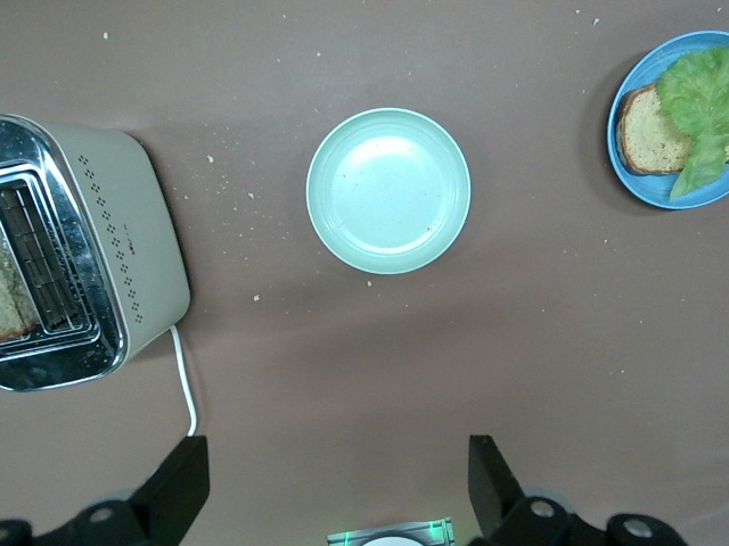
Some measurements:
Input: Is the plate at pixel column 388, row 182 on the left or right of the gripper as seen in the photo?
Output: Right
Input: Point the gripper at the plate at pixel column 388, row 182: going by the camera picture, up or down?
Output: Up
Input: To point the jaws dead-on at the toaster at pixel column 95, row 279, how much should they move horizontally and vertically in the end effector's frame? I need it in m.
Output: Left by 0.237 meters / up by 0.041 meters
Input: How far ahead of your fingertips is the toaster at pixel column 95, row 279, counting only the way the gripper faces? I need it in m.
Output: 0.236 meters
